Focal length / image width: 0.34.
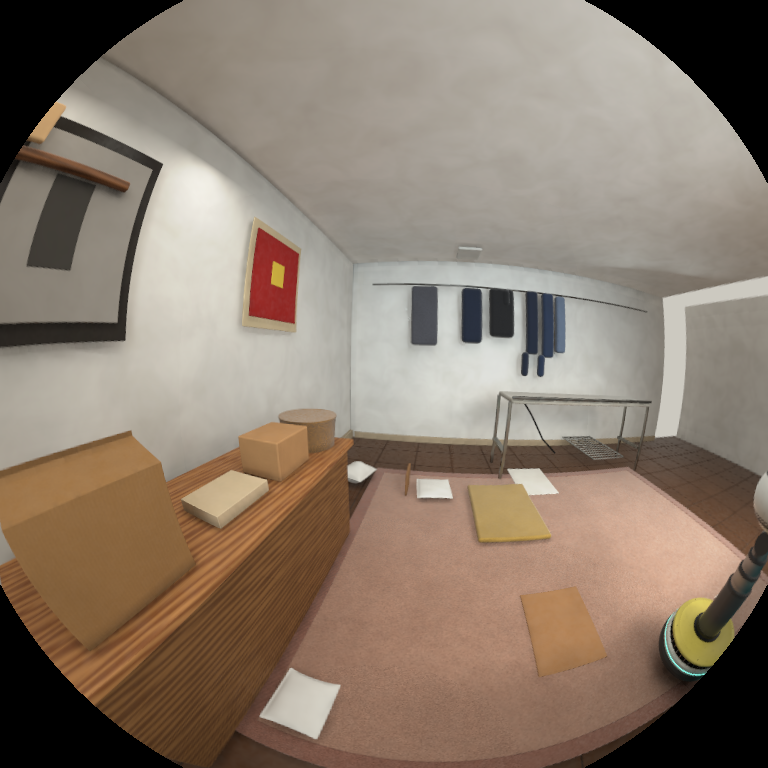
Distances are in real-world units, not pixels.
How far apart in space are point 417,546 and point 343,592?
61.6cm

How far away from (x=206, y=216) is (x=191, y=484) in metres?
1.385

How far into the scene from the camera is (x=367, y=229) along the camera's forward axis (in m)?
2.476

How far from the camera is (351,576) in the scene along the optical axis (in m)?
1.226

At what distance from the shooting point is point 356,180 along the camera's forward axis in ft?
5.153

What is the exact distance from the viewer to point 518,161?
112.3cm

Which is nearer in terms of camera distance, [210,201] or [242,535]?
[242,535]

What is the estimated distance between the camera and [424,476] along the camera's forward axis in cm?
260.4

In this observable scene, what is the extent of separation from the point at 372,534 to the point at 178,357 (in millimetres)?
1657

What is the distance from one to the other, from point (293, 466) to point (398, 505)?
1272mm

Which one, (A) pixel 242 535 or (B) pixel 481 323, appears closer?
(A) pixel 242 535

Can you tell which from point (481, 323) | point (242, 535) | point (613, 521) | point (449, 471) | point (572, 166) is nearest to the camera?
point (242, 535)

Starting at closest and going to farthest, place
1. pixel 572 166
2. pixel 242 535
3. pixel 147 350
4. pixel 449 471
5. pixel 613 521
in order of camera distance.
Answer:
pixel 242 535, pixel 147 350, pixel 572 166, pixel 613 521, pixel 449 471

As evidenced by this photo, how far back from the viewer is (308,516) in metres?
1.041

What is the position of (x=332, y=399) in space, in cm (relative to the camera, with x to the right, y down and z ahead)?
(-63.6, 19.2, 317.9)

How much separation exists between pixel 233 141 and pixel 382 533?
9.293 feet

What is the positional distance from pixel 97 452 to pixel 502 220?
3007mm

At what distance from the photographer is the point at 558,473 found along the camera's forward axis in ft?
7.889

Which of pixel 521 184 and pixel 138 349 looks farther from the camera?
pixel 521 184

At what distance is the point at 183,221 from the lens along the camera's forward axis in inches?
34.14

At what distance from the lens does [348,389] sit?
3.786 metres

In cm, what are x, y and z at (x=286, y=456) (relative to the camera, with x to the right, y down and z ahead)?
(-42.0, 31.2, 104.2)

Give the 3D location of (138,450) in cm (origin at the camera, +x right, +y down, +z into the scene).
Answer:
(-56.7, 15.4, 39.9)
